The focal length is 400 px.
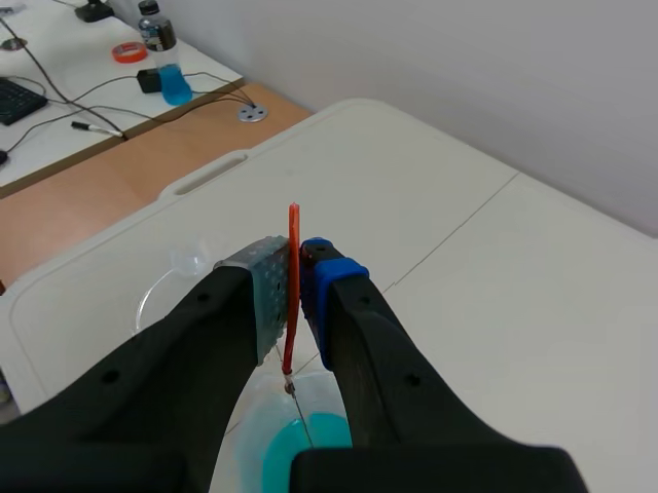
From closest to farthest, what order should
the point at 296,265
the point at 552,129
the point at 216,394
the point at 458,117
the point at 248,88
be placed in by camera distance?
the point at 216,394 → the point at 296,265 → the point at 552,129 → the point at 458,117 → the point at 248,88

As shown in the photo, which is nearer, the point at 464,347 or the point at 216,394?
the point at 216,394

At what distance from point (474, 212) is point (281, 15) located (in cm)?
64.0

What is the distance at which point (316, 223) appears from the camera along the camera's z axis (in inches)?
17.71

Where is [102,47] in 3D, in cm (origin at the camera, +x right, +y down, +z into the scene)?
(-67.3, -56.9, 114.8)

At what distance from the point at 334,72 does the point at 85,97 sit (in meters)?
0.636

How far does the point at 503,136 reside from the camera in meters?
0.633

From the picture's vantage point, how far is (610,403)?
32.4 centimetres

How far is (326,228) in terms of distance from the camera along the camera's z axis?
0.445 meters

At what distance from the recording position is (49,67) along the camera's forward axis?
1.076 metres

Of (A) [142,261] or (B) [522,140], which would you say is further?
(B) [522,140]

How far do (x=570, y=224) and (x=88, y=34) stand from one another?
1404mm

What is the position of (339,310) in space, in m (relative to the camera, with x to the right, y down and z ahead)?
(0.001, 0.015, 0.092)

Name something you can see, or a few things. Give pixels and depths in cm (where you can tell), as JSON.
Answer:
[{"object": "bottle", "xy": [159, 52], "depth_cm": 88.2}, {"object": "thin orange handle", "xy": [293, 289], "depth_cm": 12.4}, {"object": "blue solution", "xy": [284, 459]}]

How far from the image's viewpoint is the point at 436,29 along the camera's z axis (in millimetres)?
608

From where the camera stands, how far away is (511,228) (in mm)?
441

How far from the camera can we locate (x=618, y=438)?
308 mm

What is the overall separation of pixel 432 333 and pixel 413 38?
1.644 ft
